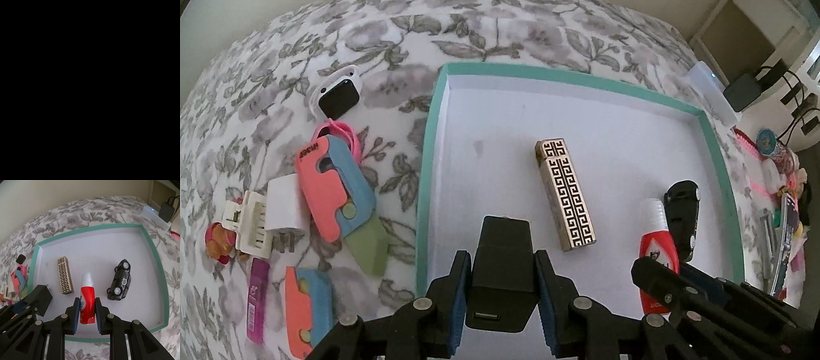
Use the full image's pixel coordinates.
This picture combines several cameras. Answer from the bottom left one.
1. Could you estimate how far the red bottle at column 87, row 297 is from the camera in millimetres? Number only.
104
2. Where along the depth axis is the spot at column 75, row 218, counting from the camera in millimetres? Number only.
239
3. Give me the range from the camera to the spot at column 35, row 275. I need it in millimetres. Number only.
187
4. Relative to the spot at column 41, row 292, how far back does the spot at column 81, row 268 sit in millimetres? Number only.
49
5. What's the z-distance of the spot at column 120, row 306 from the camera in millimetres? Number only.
136
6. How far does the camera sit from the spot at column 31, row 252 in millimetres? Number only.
239
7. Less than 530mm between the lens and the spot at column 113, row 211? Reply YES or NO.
YES
